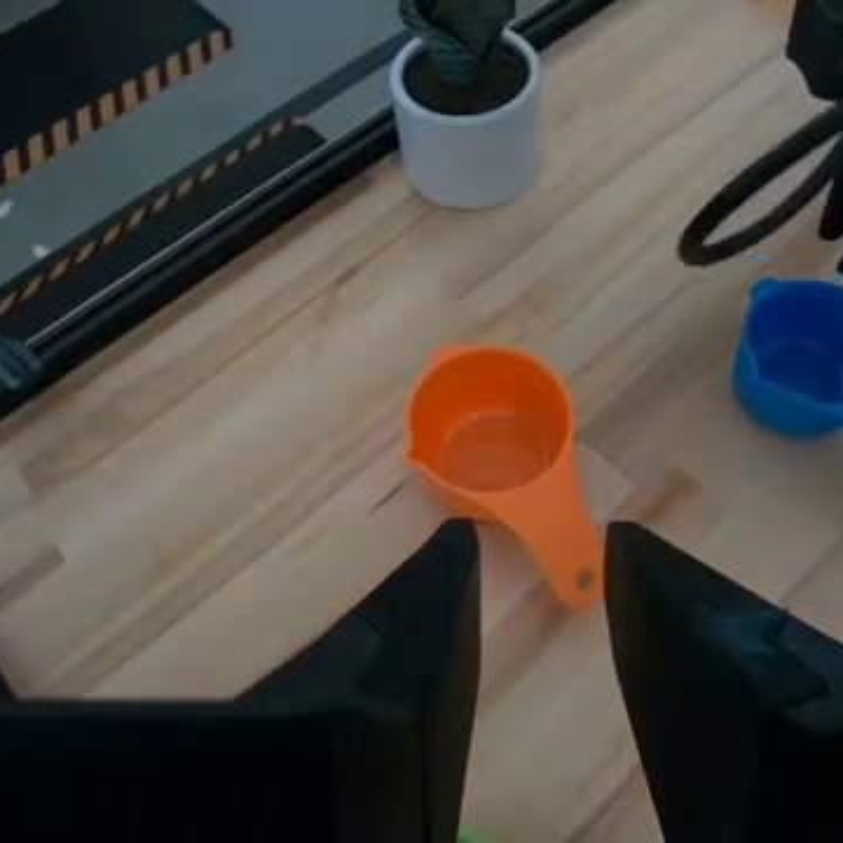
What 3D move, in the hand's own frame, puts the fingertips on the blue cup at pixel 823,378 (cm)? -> Using the gripper's own axes, the move from the fingertips to the blue cup at pixel 823,378 is 18.8 cm to the right, 6.8 cm down and 33.0 cm forward.
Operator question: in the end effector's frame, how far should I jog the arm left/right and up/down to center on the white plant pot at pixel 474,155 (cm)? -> Go 1.7 cm to the left and 5.4 cm up.
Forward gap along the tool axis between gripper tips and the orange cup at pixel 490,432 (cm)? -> Roughly 30.6 cm ahead of the tips.
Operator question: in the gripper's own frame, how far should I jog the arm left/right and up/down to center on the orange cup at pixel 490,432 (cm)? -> The alignment correction needed for the orange cup at pixel 490,432 in the gripper's frame is 0.7 cm to the left and 9.3 cm down.
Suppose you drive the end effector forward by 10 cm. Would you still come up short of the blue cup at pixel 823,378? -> yes
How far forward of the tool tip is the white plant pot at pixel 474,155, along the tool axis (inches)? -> 16.0 in from the fingertips.
